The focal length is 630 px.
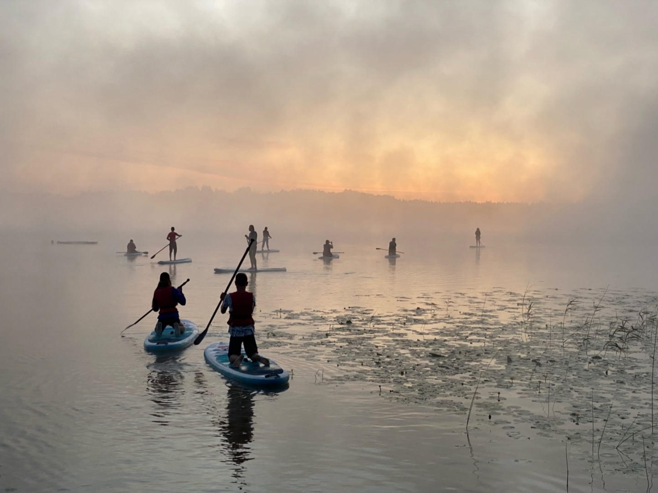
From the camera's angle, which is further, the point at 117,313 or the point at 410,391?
the point at 117,313

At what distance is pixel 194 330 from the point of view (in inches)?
593

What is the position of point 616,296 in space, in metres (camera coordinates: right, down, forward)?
(11.38, 1.96, 24.86)

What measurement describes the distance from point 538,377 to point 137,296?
53.9 ft

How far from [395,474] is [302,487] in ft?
3.56

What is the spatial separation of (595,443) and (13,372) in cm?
1003

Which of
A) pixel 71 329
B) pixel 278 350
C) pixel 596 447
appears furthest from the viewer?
pixel 71 329

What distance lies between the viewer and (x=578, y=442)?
27.2 feet

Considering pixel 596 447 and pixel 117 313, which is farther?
pixel 117 313

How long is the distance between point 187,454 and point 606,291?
23.0 m

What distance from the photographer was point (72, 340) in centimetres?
1491

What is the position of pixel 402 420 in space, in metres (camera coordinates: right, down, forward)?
(1.07, 2.51, 9.07)

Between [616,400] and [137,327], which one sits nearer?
[616,400]

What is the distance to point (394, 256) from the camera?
160ft

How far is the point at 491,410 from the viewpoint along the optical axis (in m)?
9.59

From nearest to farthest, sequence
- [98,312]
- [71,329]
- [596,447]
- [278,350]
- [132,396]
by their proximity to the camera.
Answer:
[596,447] → [132,396] → [278,350] → [71,329] → [98,312]

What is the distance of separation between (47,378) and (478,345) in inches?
357

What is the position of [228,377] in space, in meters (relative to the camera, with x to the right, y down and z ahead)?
(-1.83, 2.37, 11.38)

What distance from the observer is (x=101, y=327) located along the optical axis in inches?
659

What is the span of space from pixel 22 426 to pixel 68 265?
3288cm

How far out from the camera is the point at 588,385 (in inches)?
438

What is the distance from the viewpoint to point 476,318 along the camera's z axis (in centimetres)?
1853

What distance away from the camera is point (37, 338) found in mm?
15075
